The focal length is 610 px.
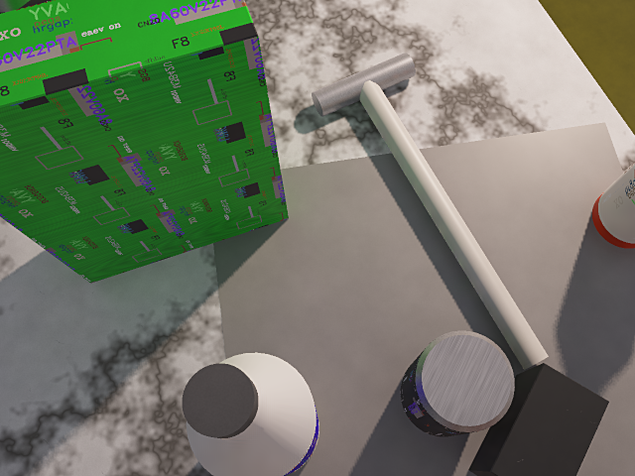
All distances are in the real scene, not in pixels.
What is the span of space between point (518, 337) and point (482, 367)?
0.109 meters

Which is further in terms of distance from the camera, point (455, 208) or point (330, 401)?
point (455, 208)

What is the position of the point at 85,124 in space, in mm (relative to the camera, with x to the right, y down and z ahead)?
(-136, -67, 369)

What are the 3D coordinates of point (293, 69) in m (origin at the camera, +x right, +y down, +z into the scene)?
(-0.026, -0.182, 0.669)

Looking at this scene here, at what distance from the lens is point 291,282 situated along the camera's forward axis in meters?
0.588

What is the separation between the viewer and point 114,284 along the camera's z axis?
0.591m

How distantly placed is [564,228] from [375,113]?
0.728ft

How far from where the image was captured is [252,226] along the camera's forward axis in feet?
1.958

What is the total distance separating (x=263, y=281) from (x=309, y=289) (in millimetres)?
44

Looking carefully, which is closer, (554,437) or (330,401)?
(554,437)

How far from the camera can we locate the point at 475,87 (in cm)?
65.8

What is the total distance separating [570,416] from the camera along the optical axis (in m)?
0.467

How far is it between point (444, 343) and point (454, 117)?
11.27 inches

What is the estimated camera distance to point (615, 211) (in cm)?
55.8

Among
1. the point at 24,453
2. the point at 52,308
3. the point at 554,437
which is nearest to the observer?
the point at 554,437

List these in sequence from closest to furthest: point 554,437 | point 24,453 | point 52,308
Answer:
1. point 554,437
2. point 24,453
3. point 52,308

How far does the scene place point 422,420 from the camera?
0.489m

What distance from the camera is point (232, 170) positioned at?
0.480 m

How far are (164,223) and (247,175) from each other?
8.8 cm

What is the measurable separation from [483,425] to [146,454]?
0.290 m

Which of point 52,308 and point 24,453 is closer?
point 24,453

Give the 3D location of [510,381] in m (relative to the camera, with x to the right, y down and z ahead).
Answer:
(0.142, 0.106, 0.445)

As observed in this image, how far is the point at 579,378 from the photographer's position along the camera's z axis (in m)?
0.552
